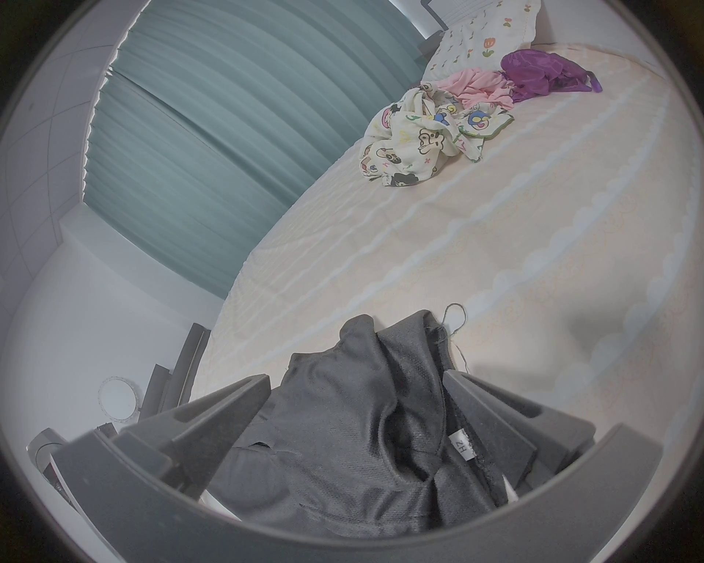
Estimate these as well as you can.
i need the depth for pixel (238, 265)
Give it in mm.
1935

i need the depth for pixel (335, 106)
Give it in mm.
1011

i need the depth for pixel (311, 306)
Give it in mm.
287

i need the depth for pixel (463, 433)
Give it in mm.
85

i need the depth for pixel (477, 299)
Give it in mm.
125

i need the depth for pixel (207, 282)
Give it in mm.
2047

